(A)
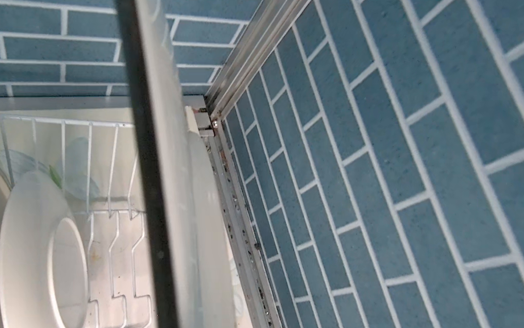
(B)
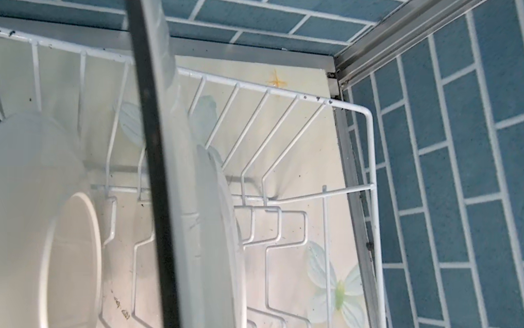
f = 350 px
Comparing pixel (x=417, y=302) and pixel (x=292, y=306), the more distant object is pixel (x=417, y=302).
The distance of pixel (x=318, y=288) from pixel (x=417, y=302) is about 14.5 cm.
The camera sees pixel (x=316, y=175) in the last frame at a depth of 42.5 cm.
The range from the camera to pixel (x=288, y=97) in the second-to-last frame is 47.8 cm.
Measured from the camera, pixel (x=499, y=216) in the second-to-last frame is 29.0 cm away.
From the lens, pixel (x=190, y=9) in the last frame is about 35.7 cm away.
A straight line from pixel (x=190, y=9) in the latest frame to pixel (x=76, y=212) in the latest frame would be 24.1 cm long.
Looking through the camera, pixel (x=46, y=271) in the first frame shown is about 23.8 cm away.
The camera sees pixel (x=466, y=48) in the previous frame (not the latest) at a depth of 31.1 cm.
